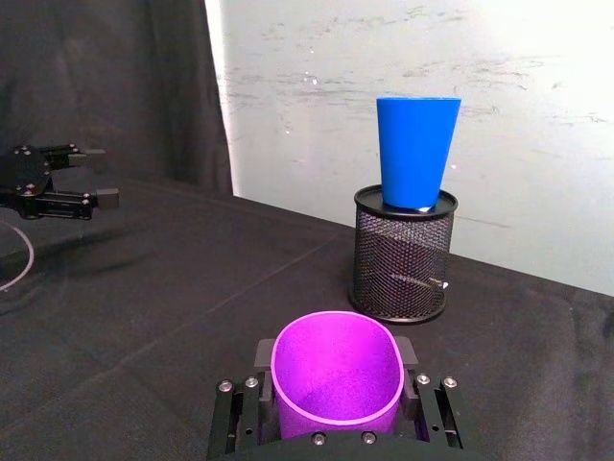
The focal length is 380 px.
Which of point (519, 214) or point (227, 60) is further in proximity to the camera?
point (227, 60)

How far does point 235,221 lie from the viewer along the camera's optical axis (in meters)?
0.548

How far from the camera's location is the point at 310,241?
0.480m

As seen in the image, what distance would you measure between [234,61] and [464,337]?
2.973 feet

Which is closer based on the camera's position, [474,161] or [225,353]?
[225,353]

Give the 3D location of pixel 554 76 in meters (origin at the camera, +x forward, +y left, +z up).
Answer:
(0.546, -0.361, 0.226)

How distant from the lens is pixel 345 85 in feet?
2.552

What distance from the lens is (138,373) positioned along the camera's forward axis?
10.42 inches

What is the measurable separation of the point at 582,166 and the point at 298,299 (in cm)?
49.0

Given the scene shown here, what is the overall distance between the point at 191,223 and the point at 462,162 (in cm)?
47.4

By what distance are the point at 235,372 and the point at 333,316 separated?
13.3 centimetres

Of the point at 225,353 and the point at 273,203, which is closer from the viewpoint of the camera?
the point at 225,353

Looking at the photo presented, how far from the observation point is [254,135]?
1.004 m

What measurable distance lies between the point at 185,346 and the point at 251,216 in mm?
299

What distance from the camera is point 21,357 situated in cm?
28.0

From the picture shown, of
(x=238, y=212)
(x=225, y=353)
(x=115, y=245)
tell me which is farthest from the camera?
(x=238, y=212)

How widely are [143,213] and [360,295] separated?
39.7 cm

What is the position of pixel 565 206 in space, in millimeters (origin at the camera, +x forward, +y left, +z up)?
(587, -406, 38)

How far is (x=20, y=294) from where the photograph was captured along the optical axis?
36.3 cm

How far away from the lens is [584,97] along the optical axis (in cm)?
53.0

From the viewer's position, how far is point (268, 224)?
539 mm

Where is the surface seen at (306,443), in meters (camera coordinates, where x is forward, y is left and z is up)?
(0.100, 0.000, -0.057)

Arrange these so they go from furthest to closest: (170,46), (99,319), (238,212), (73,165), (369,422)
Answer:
(170,46)
(238,212)
(73,165)
(99,319)
(369,422)
